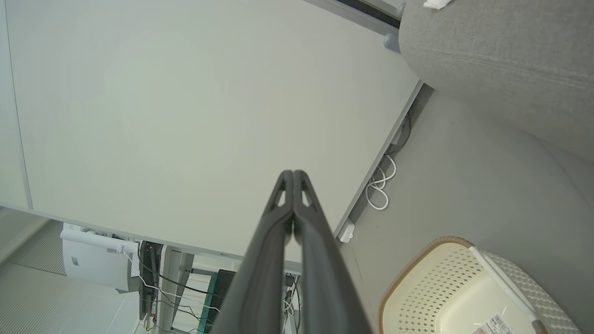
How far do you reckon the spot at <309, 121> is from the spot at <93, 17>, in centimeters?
about 64.9 centimeters

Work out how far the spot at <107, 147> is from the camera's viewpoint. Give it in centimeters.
about 73.3 centimeters

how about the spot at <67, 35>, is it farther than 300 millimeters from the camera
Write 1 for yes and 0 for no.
1

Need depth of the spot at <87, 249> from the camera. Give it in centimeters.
about 106.2 centimeters

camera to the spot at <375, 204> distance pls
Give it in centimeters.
about 89.4 centimeters

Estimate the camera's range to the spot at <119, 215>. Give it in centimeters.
about 86.5 centimeters

